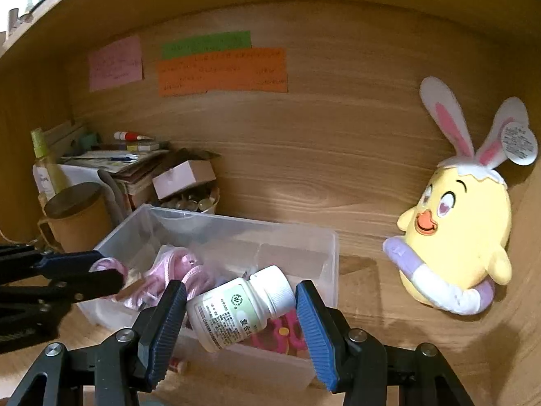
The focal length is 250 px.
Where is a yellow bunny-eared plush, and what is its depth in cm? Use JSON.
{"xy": [445, 247], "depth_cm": 19.1}
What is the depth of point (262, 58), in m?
0.28
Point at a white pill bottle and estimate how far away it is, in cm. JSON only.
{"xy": [224, 315], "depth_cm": 10.8}
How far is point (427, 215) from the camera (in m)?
0.23
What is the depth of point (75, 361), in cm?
6.4
